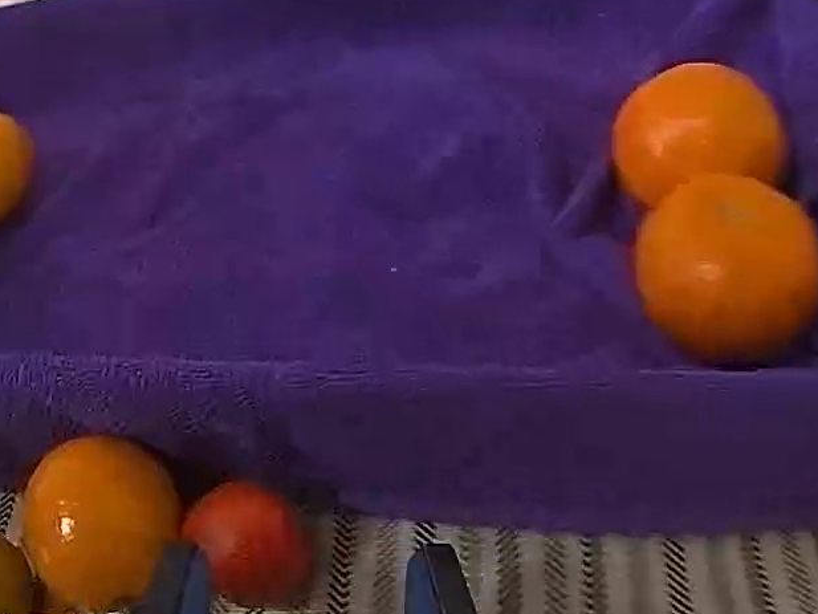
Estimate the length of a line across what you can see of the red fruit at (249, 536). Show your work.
True size: about 2.6 cm
Endpoints: (220, 484), (289, 607)
Apparent size = sqrt((289 - 220)^2 + (607 - 484)^2) = 141 px
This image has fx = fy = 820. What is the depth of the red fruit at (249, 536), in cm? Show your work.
Distance = focal length * true size / apparent size = 820 * 2.6 / 141 = 15.1 cm
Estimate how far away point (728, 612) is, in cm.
12.8
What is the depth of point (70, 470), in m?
0.145
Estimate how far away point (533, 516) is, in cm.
14.1
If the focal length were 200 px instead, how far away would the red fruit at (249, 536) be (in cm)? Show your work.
Distance = focal length * true size / apparent size = 200 * 2.6 / 141 = 3.7 cm
